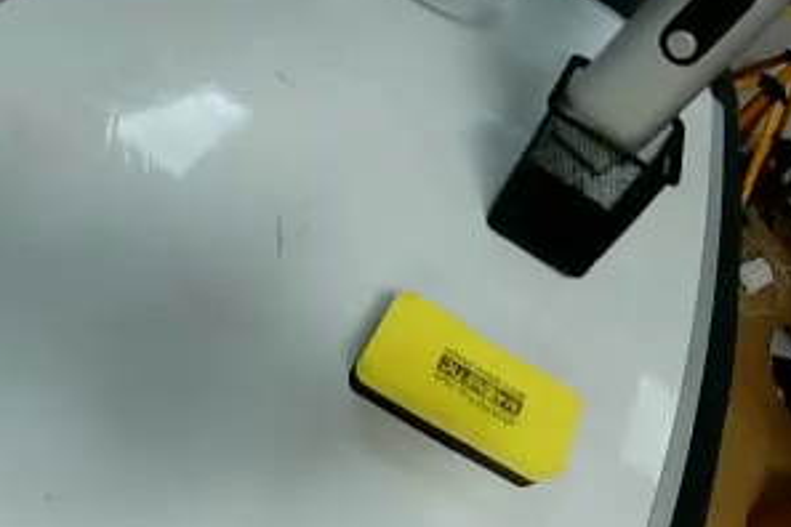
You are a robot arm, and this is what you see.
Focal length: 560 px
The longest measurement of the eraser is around 11.9 centimeters.
